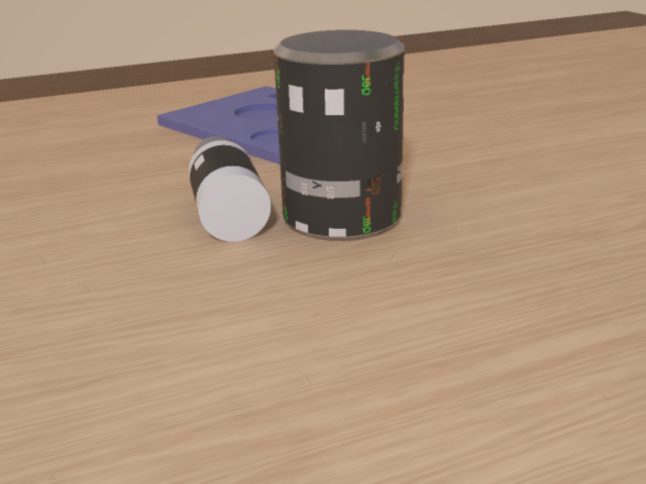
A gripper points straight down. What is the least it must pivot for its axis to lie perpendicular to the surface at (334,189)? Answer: 90 degrees.
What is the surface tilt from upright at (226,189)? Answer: 0 degrees.
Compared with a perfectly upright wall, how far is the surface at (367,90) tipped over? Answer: 0 degrees.
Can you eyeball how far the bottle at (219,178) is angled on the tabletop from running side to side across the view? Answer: 76 degrees.
